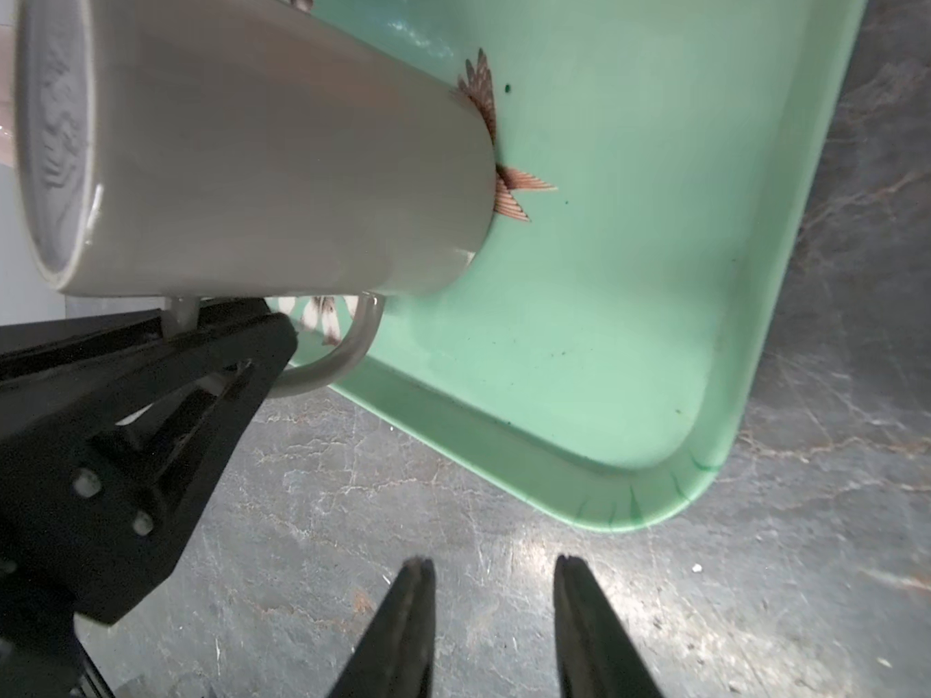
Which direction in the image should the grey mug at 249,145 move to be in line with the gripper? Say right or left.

right

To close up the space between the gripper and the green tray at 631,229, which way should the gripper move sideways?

right

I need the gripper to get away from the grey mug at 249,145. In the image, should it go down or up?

down

